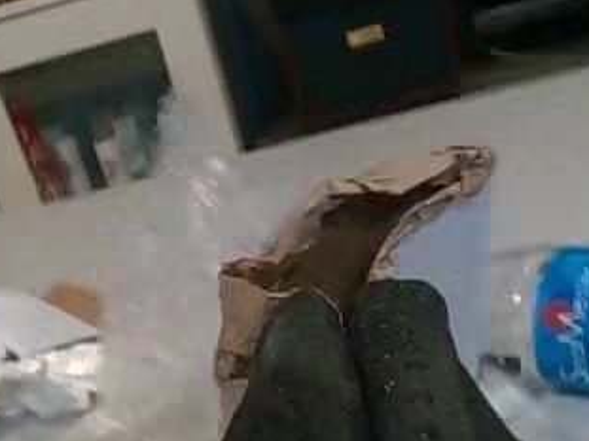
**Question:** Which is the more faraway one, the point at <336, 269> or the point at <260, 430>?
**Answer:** the point at <336, 269>

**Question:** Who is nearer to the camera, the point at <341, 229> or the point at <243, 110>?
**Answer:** the point at <341, 229>

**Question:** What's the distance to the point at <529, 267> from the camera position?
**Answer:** 0.257 m

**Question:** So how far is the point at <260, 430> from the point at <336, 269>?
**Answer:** 0.047 m

